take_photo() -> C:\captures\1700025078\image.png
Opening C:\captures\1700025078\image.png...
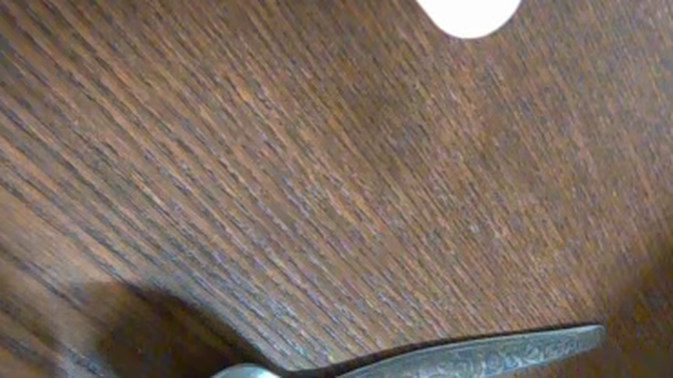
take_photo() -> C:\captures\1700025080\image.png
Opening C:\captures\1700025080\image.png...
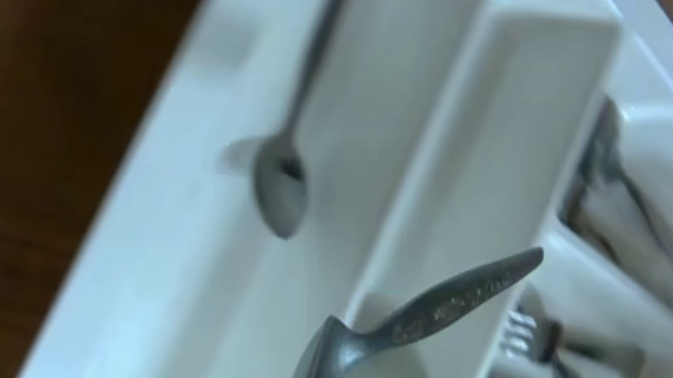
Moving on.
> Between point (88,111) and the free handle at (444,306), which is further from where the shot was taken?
point (88,111)
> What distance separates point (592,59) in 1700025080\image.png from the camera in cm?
27.5 cm
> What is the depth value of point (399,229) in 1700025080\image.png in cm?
27.6 cm
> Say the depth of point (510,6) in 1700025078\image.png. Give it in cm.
11.8 cm
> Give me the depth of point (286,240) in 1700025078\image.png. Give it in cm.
10.9 cm
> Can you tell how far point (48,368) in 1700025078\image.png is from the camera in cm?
9.4 cm
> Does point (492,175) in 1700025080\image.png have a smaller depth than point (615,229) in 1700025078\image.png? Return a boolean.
false
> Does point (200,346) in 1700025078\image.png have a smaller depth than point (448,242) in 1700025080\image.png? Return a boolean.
true
